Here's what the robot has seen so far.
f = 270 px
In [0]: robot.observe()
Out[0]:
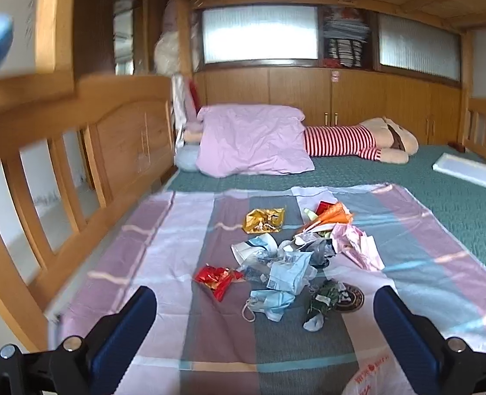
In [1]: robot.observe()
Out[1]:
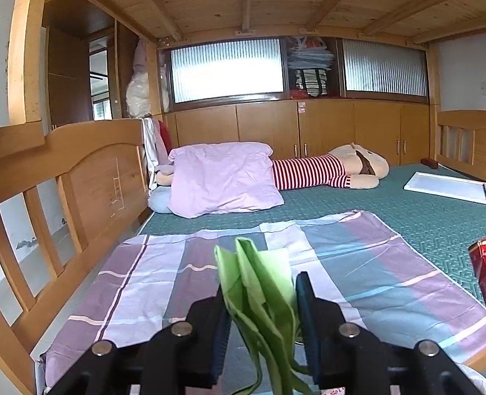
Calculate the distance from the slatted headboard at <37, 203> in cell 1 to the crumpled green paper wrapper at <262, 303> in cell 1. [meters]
0.636 metres
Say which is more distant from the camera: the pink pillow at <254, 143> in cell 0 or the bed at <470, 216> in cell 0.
The pink pillow
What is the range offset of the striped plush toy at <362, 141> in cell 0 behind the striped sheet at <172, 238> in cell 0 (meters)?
0.568 metres
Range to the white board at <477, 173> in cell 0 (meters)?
0.996 metres
